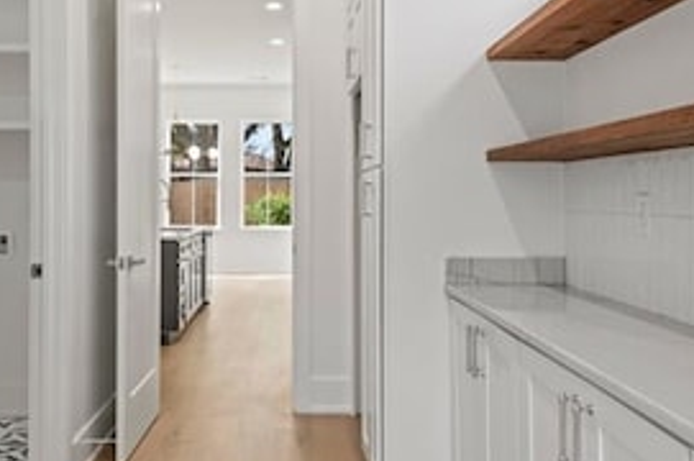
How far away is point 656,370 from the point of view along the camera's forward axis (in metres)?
1.68

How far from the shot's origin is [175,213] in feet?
40.8

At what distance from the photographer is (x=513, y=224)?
3106 millimetres

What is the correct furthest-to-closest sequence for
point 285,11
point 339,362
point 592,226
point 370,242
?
point 285,11 → point 339,362 → point 370,242 → point 592,226

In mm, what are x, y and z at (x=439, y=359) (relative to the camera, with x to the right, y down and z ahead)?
(329, 463, 3101)

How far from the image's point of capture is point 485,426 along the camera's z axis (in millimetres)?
2583

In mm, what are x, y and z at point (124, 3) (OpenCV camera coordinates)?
(-988, -1005, 3575)

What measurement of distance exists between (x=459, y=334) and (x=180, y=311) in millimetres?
4681

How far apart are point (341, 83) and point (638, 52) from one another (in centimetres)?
222

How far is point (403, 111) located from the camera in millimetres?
3045

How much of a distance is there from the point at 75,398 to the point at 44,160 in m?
1.03

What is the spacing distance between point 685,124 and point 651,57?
2.57 feet

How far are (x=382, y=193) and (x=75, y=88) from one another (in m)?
1.37

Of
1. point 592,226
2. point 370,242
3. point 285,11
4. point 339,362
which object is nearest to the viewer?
point 592,226

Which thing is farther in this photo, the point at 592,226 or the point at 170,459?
the point at 170,459

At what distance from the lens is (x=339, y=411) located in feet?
15.2

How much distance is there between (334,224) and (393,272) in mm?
1547

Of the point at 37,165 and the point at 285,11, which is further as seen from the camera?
the point at 285,11

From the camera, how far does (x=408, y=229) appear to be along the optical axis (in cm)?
307

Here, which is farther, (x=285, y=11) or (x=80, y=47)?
(x=285, y=11)

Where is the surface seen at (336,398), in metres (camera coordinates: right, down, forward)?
(-0.07, 0.91, 4.64)

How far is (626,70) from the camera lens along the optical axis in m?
2.63

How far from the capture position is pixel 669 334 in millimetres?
2121
